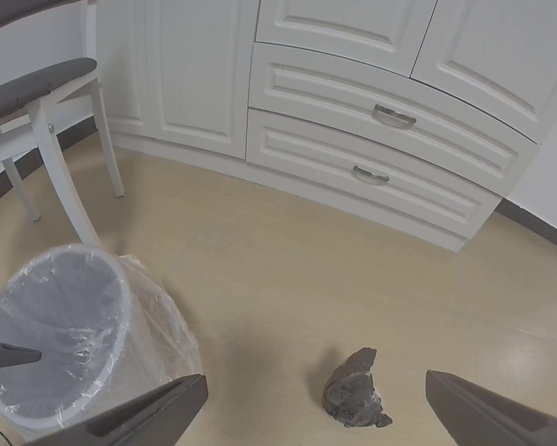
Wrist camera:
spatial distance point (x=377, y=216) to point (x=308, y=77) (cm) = 47.1
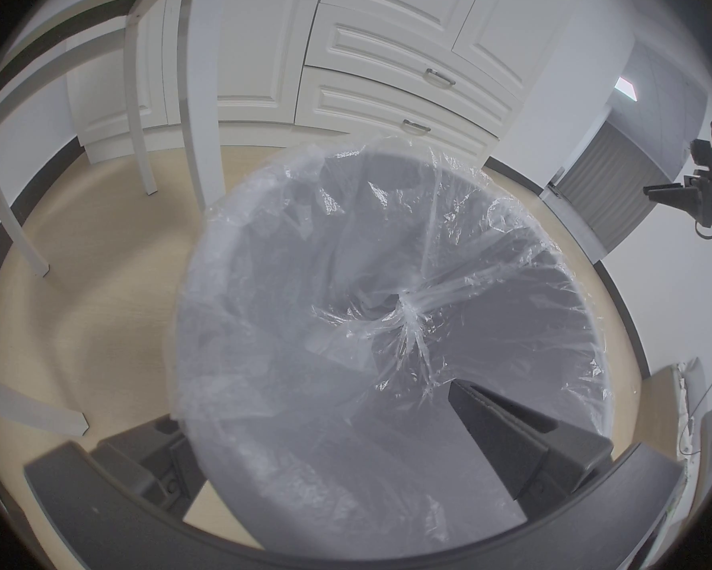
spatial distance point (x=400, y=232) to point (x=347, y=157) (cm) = 7.4
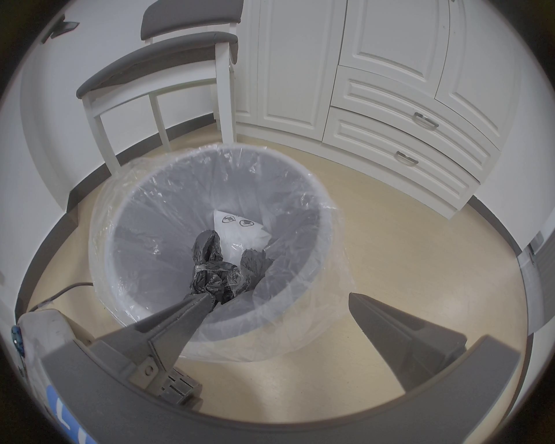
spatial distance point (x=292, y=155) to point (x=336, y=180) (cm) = 27.4
